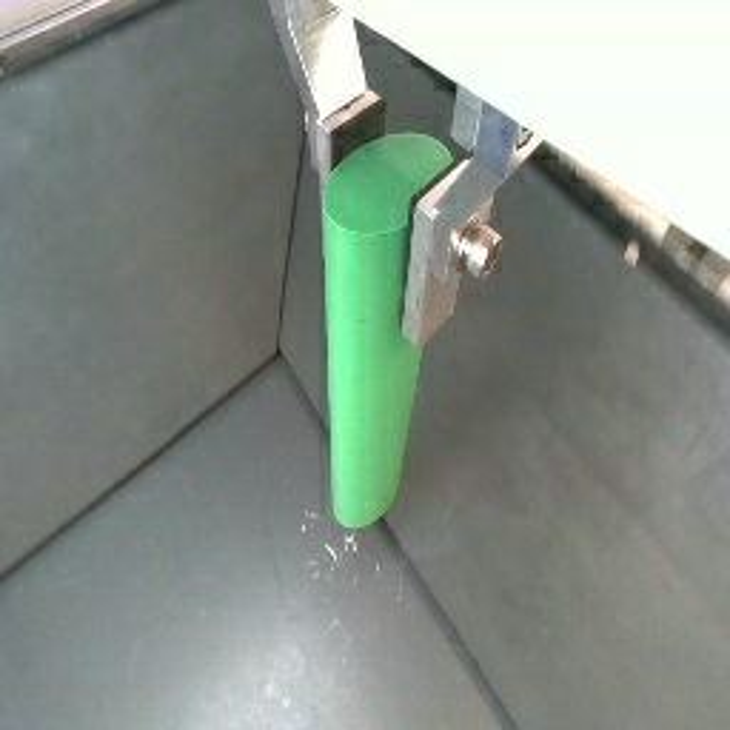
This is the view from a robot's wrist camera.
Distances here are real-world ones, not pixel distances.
Euclidean the spot at pixel (574, 235)–the spot at pixel (662, 326) ... 6 centimeters.
farther of the spot at pixel (67, 72) and the spot at pixel (677, 600) ... The spot at pixel (67, 72).
the spot at pixel (463, 474) observed depth ... 29 centimeters.
